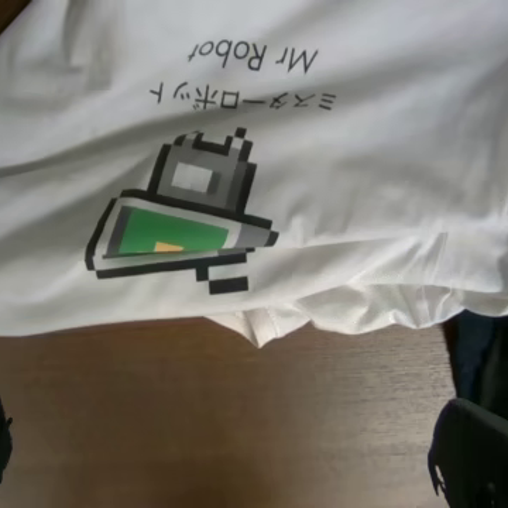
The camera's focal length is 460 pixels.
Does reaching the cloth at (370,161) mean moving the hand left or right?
Confirmed: right.
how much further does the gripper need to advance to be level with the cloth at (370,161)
Something like 206 mm.
